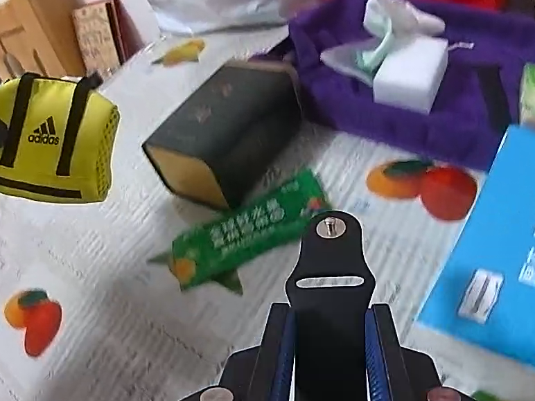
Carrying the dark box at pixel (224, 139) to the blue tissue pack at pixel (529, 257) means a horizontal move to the right in the frame.
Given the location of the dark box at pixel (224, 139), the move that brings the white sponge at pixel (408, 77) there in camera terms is 14cm left, 6cm down and 5cm back.
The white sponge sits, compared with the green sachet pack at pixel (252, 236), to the right in the photo.
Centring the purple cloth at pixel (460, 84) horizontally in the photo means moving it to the left.
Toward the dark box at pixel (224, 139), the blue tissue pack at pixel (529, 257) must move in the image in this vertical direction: up.
